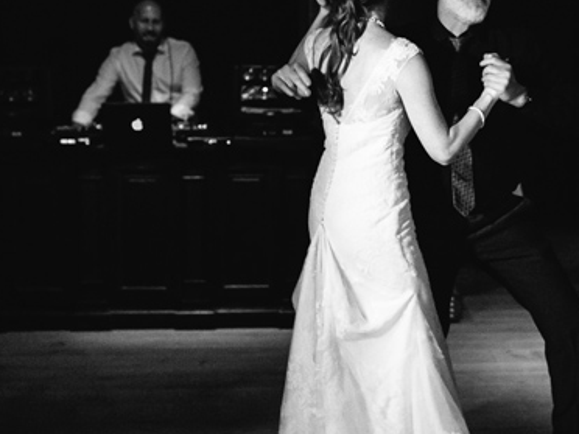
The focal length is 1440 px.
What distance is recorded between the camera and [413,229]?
380cm

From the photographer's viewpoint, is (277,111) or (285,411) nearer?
(285,411)

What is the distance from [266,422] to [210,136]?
2099mm

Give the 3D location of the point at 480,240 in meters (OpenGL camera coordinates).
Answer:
(0.53, -0.07, -4.03)

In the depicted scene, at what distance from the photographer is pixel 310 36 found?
4146 mm

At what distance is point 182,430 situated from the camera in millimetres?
5254

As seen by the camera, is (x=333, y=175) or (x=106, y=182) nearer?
(x=333, y=175)

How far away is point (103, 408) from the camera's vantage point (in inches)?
220

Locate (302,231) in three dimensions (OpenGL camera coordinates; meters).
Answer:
(0.07, -0.07, -7.11)

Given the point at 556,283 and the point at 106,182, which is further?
the point at 106,182

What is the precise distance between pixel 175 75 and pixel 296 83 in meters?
4.46

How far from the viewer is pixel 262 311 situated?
23.4 feet

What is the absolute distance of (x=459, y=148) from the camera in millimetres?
3688

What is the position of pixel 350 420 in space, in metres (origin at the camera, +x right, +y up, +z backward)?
(0.16, -0.53, -3.75)

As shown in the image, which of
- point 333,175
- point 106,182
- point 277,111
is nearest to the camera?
point 333,175

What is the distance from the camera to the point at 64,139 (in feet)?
23.2

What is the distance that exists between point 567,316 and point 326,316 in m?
0.74

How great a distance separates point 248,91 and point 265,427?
3607 millimetres

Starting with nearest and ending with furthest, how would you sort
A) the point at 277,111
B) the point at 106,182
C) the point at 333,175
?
the point at 333,175 → the point at 106,182 → the point at 277,111

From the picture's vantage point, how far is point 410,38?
160 inches

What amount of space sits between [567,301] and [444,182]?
48 cm

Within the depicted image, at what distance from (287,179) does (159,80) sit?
158cm

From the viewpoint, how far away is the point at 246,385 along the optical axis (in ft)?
19.4
